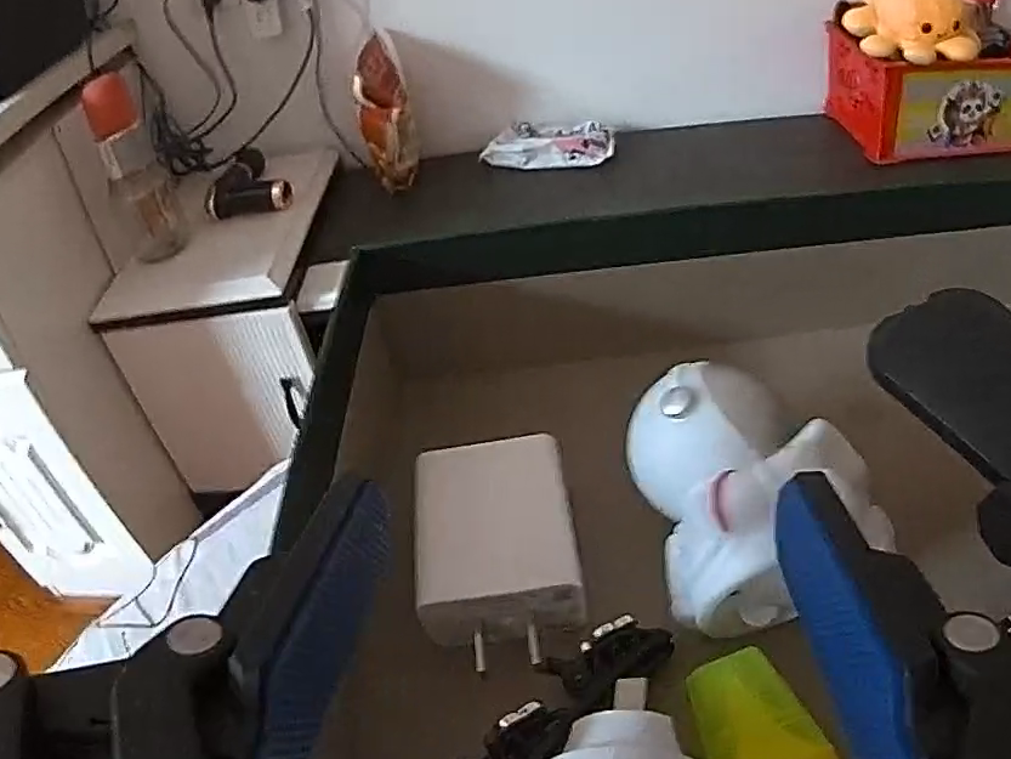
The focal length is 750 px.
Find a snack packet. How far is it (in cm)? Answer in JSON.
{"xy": [551, 148], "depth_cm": 109.2}
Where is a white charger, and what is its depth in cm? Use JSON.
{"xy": [499, 537], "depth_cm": 17.3}
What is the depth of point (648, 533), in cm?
19.4
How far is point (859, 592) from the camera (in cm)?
8.5
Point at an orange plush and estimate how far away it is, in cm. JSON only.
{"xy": [915, 9], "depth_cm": 90.3}
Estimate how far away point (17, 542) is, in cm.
85.6
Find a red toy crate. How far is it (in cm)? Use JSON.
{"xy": [939, 100], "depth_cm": 95.6}
